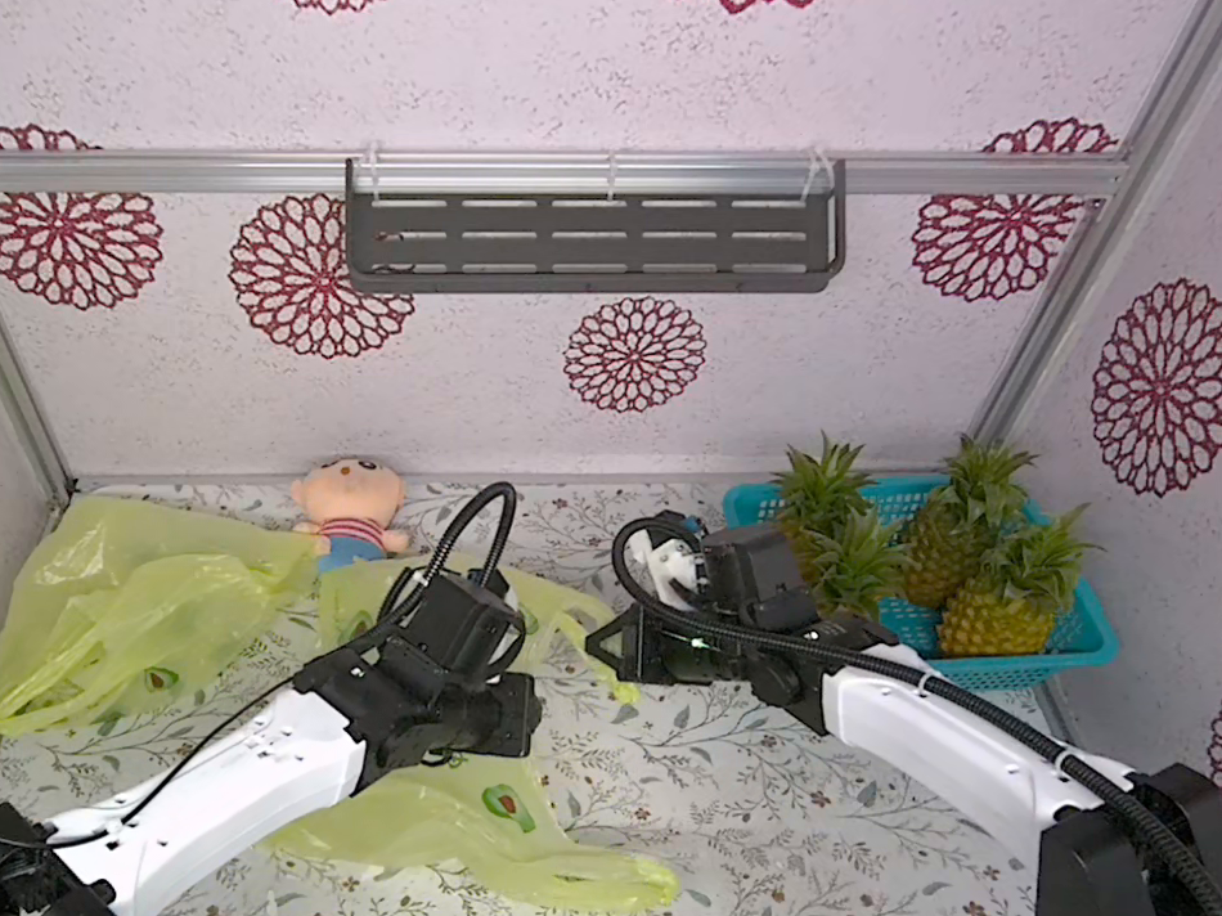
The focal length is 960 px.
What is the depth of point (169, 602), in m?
0.959
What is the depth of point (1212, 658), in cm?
88.4
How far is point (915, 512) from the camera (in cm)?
103.5
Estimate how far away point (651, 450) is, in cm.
126.0
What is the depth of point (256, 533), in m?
1.052
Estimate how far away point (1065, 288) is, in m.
1.038
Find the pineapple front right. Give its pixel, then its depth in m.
(1011, 607), 0.952 m
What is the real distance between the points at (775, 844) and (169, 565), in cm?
67.8
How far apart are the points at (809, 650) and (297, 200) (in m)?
0.689
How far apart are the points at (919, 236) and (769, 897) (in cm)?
70.9
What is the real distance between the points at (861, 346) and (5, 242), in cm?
97.1
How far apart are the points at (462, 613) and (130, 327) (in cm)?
68.0
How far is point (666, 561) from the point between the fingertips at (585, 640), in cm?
11.1
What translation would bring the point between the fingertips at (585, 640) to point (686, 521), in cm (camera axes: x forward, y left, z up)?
-6.3, -7.8, 10.5
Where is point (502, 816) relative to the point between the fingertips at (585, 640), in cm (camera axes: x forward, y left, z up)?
-5.3, 7.8, -14.8
